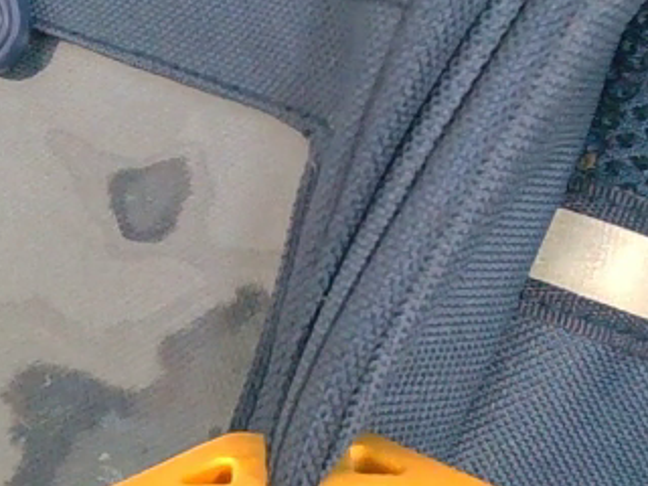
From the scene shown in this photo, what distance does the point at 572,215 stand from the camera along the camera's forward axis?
0.11 metres

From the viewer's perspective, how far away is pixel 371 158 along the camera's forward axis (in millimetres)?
82

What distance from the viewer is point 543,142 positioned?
0.09 meters

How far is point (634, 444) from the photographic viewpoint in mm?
112

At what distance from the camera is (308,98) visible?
0.12 metres

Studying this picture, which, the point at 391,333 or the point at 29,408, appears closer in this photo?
the point at 391,333

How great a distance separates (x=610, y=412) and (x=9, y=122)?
4.45 inches

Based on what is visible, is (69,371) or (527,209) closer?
(527,209)

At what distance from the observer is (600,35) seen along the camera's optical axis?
82mm

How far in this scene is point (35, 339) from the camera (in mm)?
141

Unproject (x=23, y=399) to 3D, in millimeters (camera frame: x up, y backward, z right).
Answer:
(-28, -140, -54)

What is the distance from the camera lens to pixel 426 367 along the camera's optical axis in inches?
3.44

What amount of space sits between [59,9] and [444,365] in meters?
0.10

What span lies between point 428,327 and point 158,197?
6.7 cm

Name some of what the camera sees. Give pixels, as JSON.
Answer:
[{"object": "grey window pocket", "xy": [27, 306]}]

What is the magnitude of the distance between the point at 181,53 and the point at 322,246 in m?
0.06

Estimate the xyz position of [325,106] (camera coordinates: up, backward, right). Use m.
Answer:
(0.021, -0.122, 0.000)

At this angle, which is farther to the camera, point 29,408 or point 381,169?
point 29,408
